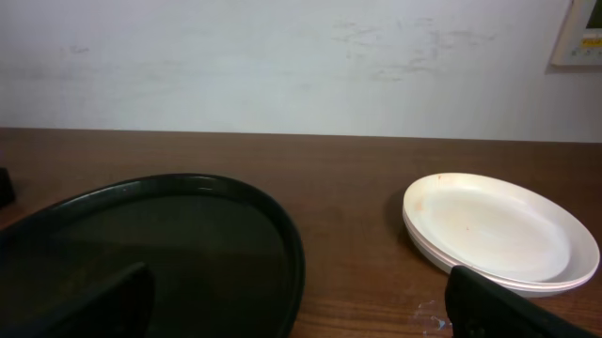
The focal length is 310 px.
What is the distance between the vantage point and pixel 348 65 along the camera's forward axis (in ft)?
1.83

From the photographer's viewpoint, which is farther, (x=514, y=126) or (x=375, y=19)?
(x=514, y=126)

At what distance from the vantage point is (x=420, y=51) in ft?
1.74

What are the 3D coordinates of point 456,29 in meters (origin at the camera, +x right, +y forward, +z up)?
(0.265, 0.505, 0.232)

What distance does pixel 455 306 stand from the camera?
0.09 meters

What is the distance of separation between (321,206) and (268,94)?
289 millimetres

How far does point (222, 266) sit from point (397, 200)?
246mm

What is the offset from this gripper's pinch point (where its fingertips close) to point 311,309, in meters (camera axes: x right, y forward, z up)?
(0.012, 0.181, -0.094)

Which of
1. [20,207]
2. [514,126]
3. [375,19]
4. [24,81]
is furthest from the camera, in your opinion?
[24,81]

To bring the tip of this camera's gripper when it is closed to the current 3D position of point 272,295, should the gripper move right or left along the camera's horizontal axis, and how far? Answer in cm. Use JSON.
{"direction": "left", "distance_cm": 2.4}

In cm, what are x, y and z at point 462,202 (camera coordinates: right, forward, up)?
(21.6, 40.0, -4.5)

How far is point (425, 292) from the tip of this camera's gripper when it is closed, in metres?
0.24

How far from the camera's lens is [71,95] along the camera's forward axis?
2.185 ft

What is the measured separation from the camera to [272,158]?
0.55m

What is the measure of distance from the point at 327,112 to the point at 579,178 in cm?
41.7

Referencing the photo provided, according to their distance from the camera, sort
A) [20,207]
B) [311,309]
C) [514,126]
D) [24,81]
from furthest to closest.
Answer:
1. [24,81]
2. [514,126]
3. [20,207]
4. [311,309]

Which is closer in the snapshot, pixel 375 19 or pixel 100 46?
pixel 375 19

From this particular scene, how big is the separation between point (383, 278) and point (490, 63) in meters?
0.44

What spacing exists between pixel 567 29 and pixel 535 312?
1.999 ft

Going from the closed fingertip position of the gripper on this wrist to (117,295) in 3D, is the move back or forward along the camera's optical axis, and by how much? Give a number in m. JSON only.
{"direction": "back", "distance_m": 0.018}

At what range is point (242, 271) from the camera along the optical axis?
31.3 cm

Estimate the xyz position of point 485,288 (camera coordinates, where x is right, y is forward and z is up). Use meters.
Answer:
(0.047, 0.076, -0.030)

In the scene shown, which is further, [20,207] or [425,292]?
[20,207]

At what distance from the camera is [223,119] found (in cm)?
64.5

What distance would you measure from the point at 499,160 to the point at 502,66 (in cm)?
16.3

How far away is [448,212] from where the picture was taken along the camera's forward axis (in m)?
0.38

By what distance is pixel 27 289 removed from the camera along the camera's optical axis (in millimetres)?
302
